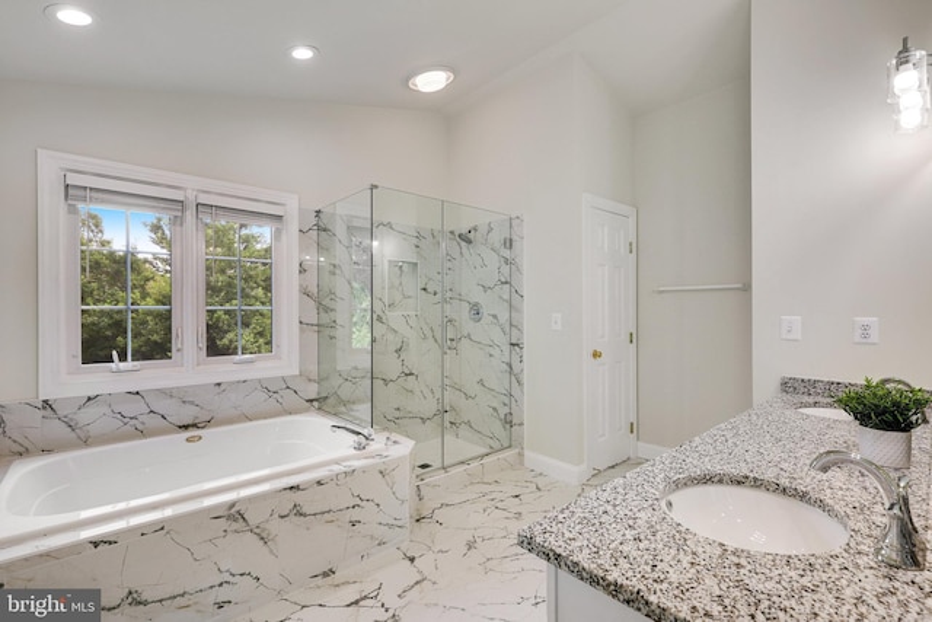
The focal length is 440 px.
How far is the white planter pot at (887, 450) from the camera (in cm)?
119.8
